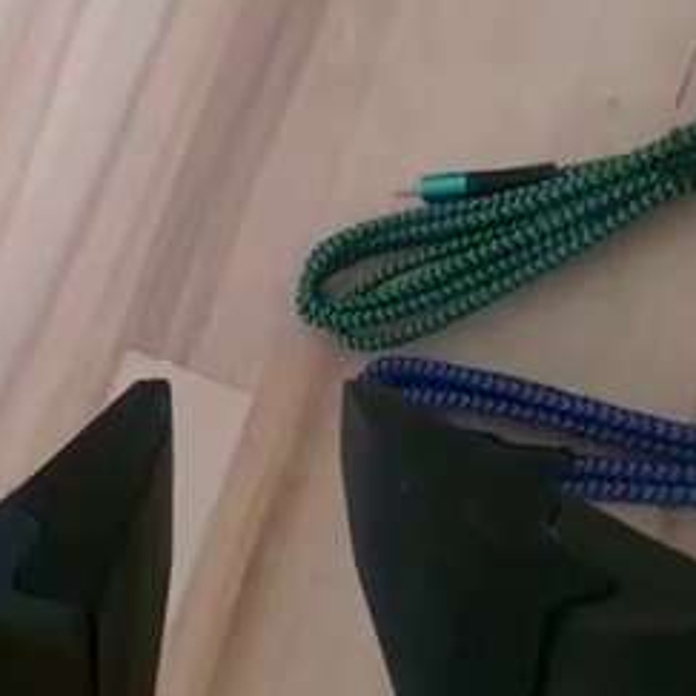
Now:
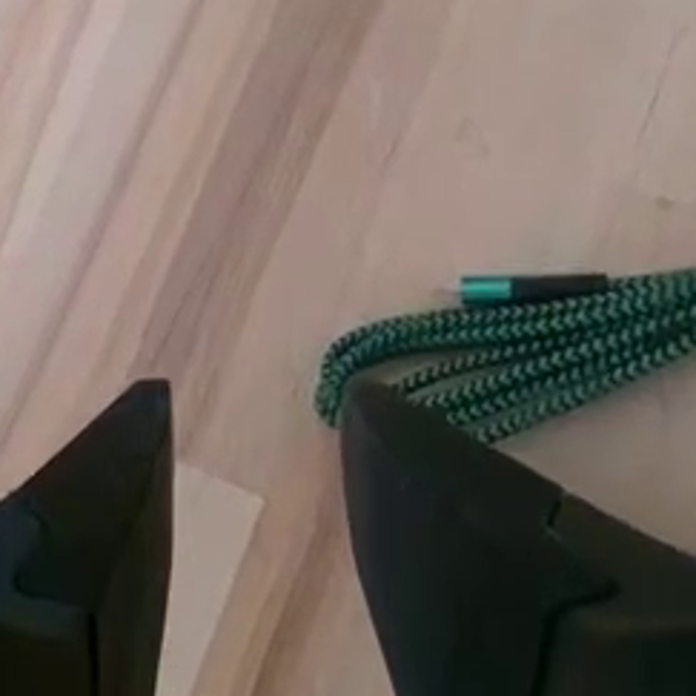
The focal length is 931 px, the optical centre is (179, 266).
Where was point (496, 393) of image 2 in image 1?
[455, 277]
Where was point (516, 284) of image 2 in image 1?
[471, 179]
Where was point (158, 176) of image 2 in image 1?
[158, 116]
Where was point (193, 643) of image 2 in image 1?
[192, 529]
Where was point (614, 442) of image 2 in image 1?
[566, 319]
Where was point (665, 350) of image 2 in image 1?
[604, 224]
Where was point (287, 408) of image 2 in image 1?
[274, 309]
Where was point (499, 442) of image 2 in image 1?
[459, 321]
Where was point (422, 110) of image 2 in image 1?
[391, 36]
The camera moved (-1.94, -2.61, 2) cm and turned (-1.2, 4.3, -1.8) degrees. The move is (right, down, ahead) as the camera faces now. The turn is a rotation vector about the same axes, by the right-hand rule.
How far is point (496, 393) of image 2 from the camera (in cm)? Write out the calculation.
In image 1: (455, 277)
Lens distortion: small
Corrected for the turn = (455, 277) rotated by (1.2, -4.3, 1.8) degrees = (380, 265)
Disparity in y = 265 - 393 = -128 px
Pixels from centre = 265 - 266 = -1 px
Depth = (focal length * move down - pixels from centre * move ahead) / disparity = (931 * (-2.61) - (-1) * 2) / (-128) = (-2429.91 - (-2)) / (-128) = -2427.91 / (-128) = 19.0 cm
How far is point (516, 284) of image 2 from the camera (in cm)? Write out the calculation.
In image 1: (471, 179)
Lens distortion: small
Corrected for the turn = (471, 179) rotated by (1.2, -4.3, 1.8) degrees = (399, 169)
Disparity in x = 399 - 516 = -117 px
Pixels from centre = 399 - 179 = 220 px
Depth = (focal length * move right - pixels from centre * move ahead) / disparity = (931 * (-1.94) - 220 * 2) / (-117) = (-1806.14 - 440) / (-117) = -2246.14 / (-117) = 19.2 cm
